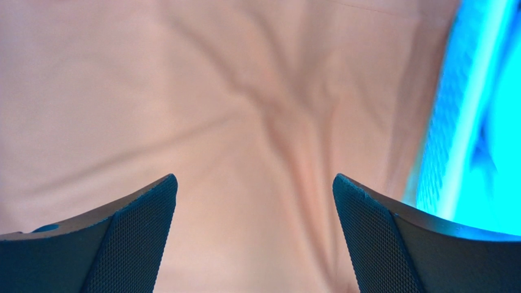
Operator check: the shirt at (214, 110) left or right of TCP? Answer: left
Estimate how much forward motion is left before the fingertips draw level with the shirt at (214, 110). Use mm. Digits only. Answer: 132
